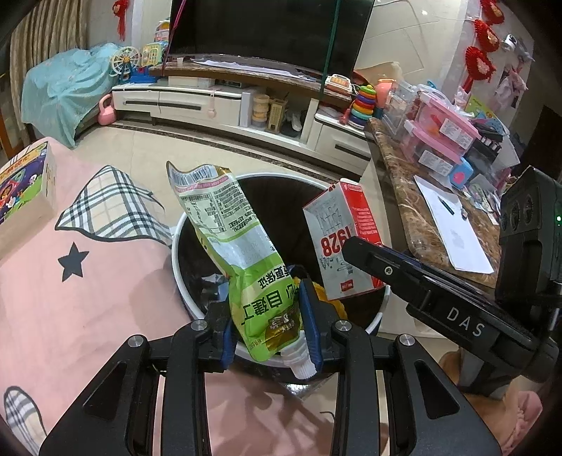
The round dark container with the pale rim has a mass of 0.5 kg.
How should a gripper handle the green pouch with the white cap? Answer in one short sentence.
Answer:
Grip it gently so it isn't squeezed or punctured.
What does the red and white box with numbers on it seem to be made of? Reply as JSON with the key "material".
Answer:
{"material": "cardboard"}
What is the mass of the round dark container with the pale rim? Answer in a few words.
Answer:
0.5 kg
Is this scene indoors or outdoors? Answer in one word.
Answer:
Indoors
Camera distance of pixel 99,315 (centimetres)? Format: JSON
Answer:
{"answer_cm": 13.8}
